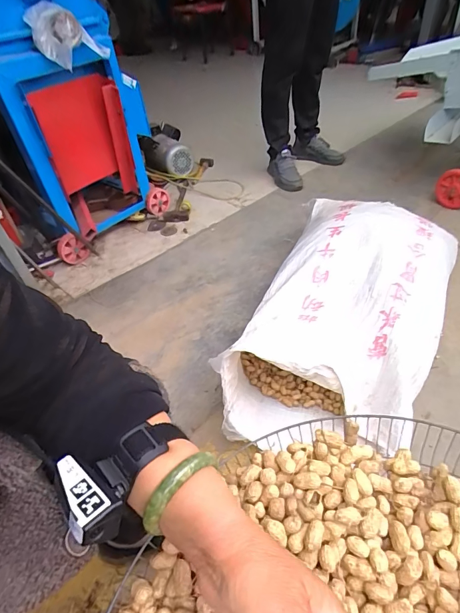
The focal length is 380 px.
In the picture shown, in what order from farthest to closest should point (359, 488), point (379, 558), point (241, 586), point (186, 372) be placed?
point (186, 372)
point (359, 488)
point (379, 558)
point (241, 586)

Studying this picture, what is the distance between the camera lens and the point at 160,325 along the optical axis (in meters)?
1.170

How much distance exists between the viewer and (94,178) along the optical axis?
62.16 inches

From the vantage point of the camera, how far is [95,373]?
1.080 feet

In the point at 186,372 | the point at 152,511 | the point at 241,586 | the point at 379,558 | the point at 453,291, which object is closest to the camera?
the point at 241,586

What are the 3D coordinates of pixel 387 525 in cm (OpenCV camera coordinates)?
(15.1, 21.1, 34.1)

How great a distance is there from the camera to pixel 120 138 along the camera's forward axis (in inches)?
54.70

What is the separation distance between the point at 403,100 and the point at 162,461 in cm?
284.6

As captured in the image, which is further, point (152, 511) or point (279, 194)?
point (279, 194)

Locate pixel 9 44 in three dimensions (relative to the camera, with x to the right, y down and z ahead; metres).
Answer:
(-0.563, -0.670, 1.063)

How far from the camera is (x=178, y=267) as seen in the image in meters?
1.342

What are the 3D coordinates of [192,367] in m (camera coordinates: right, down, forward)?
(-0.101, 0.168, 1.041)

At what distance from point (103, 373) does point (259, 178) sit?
1.668 metres

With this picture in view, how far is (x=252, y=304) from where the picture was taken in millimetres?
1187

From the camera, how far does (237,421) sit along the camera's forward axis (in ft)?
2.621

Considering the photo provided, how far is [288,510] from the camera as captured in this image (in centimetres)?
34.0

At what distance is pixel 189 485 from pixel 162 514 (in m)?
0.029

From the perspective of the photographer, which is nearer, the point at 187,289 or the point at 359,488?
the point at 359,488

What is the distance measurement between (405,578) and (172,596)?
20.5 centimetres

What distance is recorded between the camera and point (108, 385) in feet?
1.068

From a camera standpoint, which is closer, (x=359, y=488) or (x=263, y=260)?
(x=359, y=488)

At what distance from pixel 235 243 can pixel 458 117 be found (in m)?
0.994

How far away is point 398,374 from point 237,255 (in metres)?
0.743
